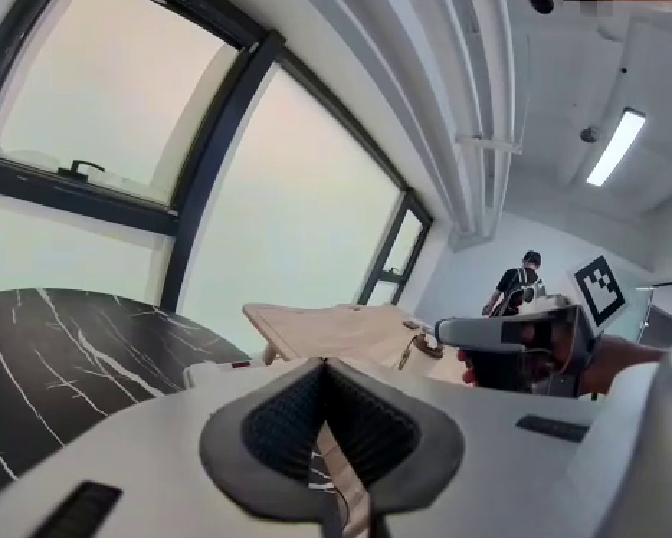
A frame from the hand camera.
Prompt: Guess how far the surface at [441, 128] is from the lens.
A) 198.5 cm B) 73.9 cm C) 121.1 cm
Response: C

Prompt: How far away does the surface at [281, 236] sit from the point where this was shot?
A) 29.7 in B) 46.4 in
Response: B

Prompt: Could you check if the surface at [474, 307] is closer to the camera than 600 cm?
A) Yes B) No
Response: A

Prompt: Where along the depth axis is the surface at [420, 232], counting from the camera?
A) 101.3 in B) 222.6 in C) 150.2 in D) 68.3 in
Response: A

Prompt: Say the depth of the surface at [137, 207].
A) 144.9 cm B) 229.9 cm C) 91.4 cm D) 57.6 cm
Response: D

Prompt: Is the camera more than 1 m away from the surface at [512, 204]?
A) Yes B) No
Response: A

